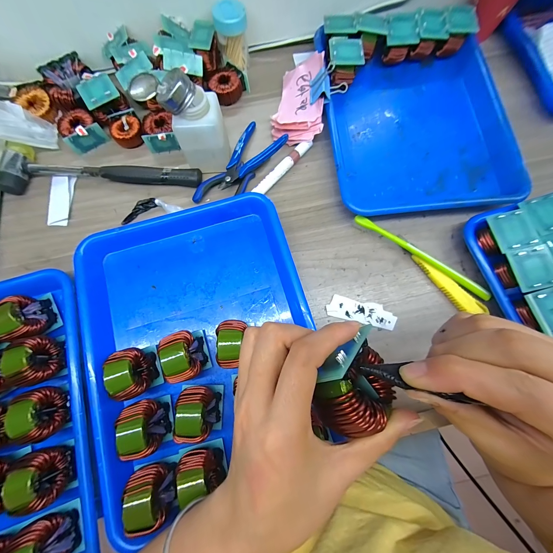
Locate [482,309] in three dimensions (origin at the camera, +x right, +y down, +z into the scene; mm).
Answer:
(251, 41, 297)

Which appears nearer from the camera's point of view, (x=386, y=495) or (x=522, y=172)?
(x=386, y=495)

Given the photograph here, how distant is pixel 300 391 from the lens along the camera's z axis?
0.112m

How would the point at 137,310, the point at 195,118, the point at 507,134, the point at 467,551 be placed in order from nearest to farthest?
the point at 467,551 < the point at 195,118 < the point at 137,310 < the point at 507,134

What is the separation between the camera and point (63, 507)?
0.248 m

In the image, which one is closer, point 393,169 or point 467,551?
point 467,551

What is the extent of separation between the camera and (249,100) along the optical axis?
38.7 centimetres

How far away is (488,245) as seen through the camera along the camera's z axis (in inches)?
11.53

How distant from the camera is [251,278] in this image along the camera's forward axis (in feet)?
1.020

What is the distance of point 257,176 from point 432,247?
259 millimetres

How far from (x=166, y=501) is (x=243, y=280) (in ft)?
0.769

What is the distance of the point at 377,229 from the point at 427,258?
70 millimetres

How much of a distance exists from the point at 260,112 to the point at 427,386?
423mm

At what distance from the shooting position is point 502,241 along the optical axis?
0.279m

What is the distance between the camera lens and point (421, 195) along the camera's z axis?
0.340 meters

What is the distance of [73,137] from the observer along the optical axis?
1.097 ft

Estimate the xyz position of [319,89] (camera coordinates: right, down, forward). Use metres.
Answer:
(0.060, -0.256, 0.334)

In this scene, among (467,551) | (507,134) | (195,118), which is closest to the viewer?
(467,551)

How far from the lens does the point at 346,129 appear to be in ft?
1.197

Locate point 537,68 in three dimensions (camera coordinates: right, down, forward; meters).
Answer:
(0.419, -0.334, 0.390)

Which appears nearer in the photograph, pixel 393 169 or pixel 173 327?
pixel 173 327

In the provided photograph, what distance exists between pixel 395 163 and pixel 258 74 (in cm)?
26.6

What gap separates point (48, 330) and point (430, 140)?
57.0 cm
